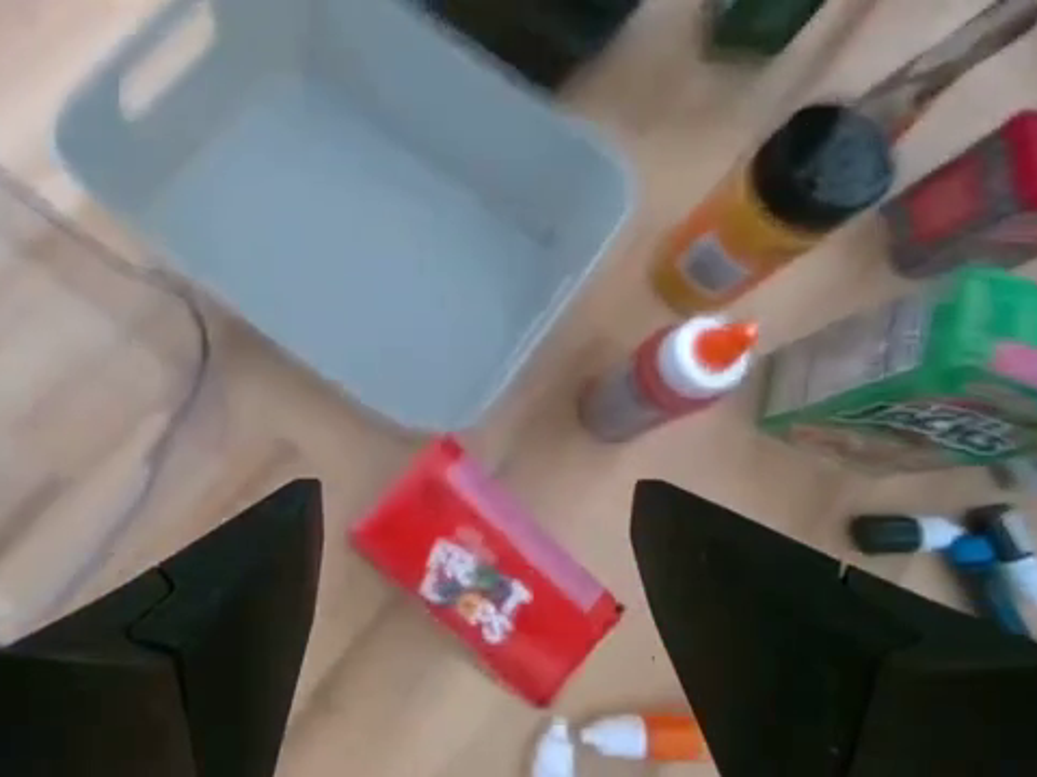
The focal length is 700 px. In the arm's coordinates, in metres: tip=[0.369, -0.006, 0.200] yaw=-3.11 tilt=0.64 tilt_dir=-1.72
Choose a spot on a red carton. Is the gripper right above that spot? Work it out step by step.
Red carton: pixel (482, 573)
Where the gripper would land: (414, 551)
Offset right in the image ≈ 0.019 m
Offset up in the image ≈ -0.006 m
Image right, in the arm's axes = (cos(yaw), sin(yaw)) = (cos(-3.11), sin(-3.11)) = (-1.000, -0.032)
Image up, in the arm's axes = (-sin(yaw), cos(yaw)) = (0.032, -1.000)
Move = offset right * image right + offset up * image up = 0.019 * (-1.000, -0.032) + (-0.006) * (0.032, -1.000) = (-0.019, 0.005) m
Target = tip + move = (0.369, -0.006) + (-0.019, 0.005) = (0.350, -0.001) m
Distance to move = sqrt((-0.019)^2 + 0.005^2) = 0.01965 m
Lined up (within 0.02 m)? 0.01965 < 0.02, so yes
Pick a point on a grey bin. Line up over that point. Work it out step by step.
Grey bin: pixel (348, 206)
Where the gripper would land: (414, 551)
Offset right in the image ≈ -0.019 m
Offset up in the image ≈ 0.173 m
Image right, in the arm's axes = (cos(yaw), sin(yaw)) = (cos(-3.11), sin(-3.11)) = (-1.000, -0.032)
Image up, in the arm's axes = (-sin(yaw), cos(yaw)) = (0.032, -1.000)
Move = offset right * image right + offset up * image up = -0.019 * (-1.000, -0.032) + 0.173 * (0.032, -1.000) = (0.025, -0.172) m
Target = tip + move = (0.369, -0.006) + (0.025, -0.172) = (0.394, -0.178) m
Distance to move = sqrt(0.025^2 + (-0.172)^2) = 0.174 m
Lined up before moving (within 0.02 m)? 0.174 >= 0.02, so no
